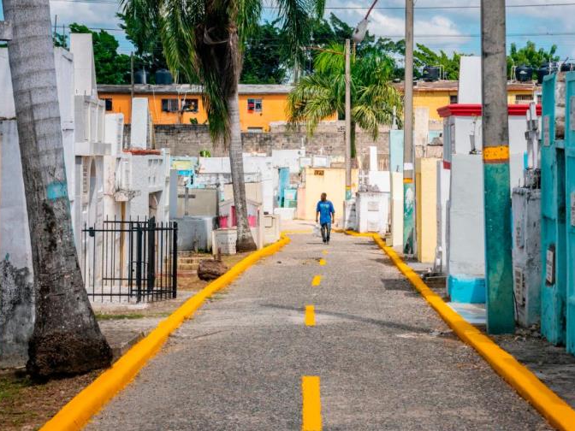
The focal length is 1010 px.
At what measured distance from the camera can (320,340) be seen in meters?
13.2

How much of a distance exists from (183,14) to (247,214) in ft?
30.4

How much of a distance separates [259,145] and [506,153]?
177 ft

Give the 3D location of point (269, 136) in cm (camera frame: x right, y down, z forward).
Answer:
(-123, -529, 6757)

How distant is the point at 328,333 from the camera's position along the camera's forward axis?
13872mm

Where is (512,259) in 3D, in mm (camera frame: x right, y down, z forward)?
(3276, 640, 14574)

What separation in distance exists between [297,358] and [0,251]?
3.98 metres

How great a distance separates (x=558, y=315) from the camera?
12.3 meters

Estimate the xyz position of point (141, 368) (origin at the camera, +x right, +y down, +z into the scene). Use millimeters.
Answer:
(-1653, 1732, 11505)

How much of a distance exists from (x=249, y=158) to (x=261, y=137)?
19.6 ft

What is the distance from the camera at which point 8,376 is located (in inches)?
440

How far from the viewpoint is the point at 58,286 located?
10.5m

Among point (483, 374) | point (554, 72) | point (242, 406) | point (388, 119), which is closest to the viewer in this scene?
point (242, 406)

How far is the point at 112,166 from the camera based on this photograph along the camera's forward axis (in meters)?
23.5

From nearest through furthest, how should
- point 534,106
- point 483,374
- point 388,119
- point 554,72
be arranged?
point 483,374
point 554,72
point 534,106
point 388,119

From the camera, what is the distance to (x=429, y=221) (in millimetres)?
27249

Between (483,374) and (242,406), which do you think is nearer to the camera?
(242,406)

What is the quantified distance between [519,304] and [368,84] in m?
47.4

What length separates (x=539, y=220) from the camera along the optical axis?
13825mm

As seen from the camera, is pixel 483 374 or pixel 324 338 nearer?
pixel 483 374

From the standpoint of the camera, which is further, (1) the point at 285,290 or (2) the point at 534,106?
(1) the point at 285,290

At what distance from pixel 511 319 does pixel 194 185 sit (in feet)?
113

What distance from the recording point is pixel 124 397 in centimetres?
992
